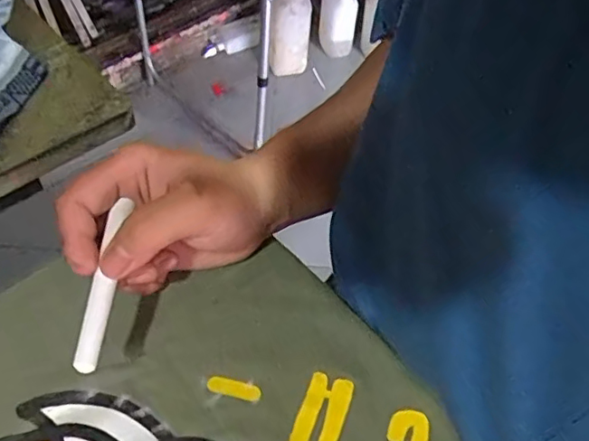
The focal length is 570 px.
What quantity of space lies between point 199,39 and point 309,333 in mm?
1980

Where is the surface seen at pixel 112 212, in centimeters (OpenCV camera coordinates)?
(-8.7, -0.4, 26.9)

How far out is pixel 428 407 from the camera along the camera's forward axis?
27.5 cm

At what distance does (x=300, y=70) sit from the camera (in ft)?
6.573

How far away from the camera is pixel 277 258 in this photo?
0.323m

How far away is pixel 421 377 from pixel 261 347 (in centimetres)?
7.8

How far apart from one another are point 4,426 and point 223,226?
0.171m

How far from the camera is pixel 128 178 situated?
26.7 cm

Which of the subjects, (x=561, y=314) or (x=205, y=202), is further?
(x=205, y=202)

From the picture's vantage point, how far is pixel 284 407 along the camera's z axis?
27.2 centimetres

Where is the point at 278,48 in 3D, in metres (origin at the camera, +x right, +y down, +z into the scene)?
(-0.053, -0.549, 1.826)

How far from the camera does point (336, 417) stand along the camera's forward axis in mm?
270

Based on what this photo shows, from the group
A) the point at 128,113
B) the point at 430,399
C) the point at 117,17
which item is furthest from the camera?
the point at 117,17

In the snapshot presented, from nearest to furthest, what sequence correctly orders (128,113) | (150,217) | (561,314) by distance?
(561,314), (150,217), (128,113)

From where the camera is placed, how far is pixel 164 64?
2021 mm

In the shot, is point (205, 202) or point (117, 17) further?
point (117, 17)

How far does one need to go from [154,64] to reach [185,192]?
1877 millimetres

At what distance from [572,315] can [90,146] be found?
317 millimetres

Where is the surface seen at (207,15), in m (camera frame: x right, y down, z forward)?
(-0.321, -0.756, 2.101)

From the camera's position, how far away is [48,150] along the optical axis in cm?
37.0

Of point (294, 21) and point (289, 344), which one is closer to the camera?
point (289, 344)

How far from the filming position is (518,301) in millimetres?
200
